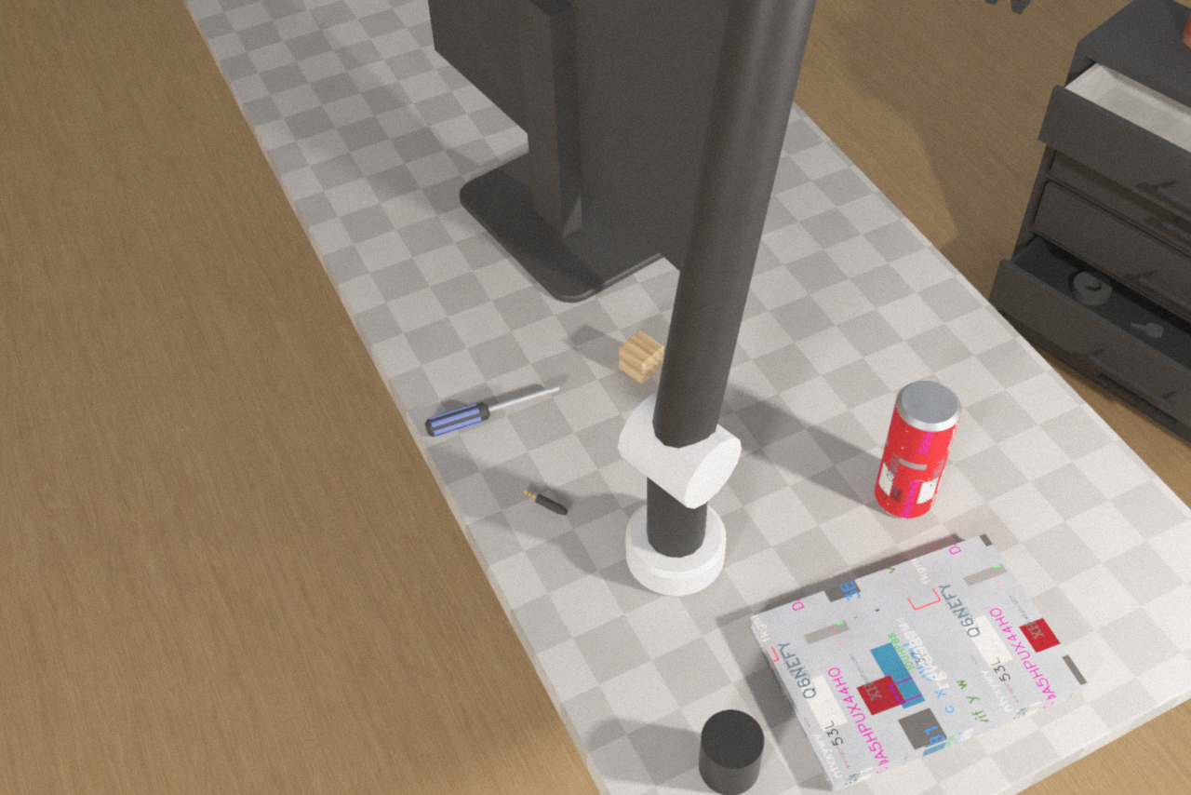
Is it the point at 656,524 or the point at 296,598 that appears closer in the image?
the point at 656,524

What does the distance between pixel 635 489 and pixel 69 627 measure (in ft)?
4.19

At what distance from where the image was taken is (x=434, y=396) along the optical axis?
125.7 cm

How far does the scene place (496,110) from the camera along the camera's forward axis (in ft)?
5.02

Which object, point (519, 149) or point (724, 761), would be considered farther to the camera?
point (519, 149)

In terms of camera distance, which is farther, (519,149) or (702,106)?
(519,149)

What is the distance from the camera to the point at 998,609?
107.4 cm

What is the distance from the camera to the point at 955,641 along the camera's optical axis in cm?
105.6

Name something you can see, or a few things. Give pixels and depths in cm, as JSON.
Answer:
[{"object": "plug", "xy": [548, 503], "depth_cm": 116.4}, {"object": "screwdriver", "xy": [474, 414], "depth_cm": 122.0}]

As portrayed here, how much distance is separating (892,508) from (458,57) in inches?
27.42

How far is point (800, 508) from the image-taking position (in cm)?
116.4

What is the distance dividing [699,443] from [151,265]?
6.221 ft

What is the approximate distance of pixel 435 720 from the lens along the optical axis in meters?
1.96

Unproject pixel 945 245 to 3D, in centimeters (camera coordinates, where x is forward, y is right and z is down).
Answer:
(257.0, 68.9, -29.9)

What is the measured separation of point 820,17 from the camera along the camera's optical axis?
3.06m

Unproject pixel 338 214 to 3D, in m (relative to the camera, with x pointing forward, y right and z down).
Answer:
(1.424, -0.280, -0.199)

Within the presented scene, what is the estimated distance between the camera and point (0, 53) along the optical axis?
3050 mm

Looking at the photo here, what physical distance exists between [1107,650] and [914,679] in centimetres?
17.0
